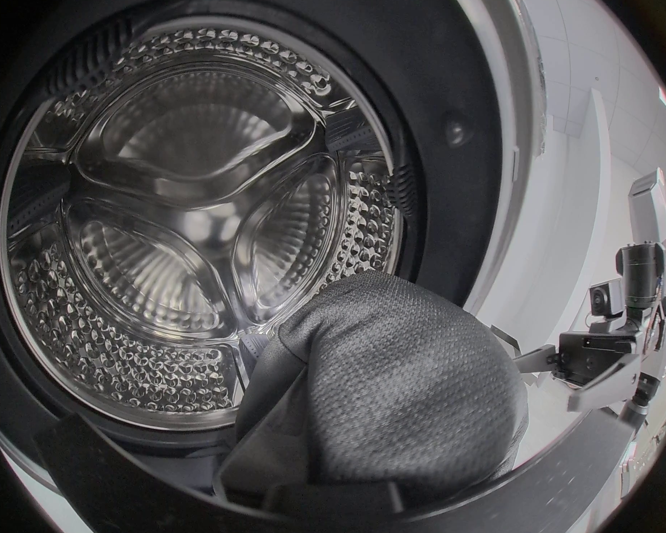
1. The spot at pixel column 281, row 223 and the spot at pixel column 186, row 150: distance, in centimetres? Don't use digits.
Nineteen centimetres
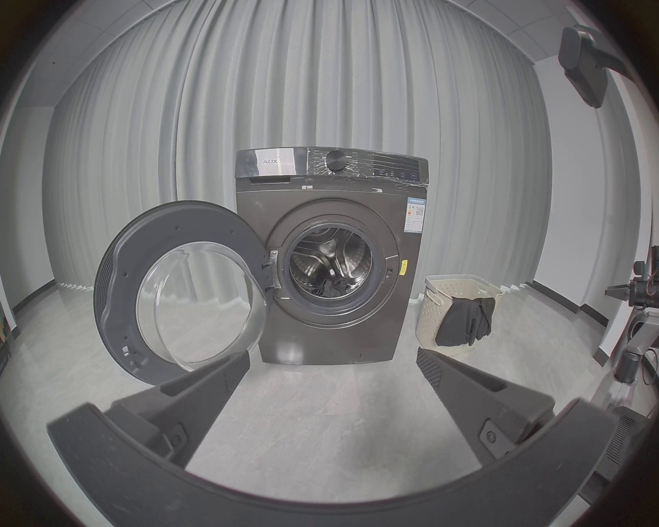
2. The spot at pixel column 469, row 193 and the spot at pixel column 458, row 287: distance, in centimetres? Don't use digits.
Seventy-three centimetres
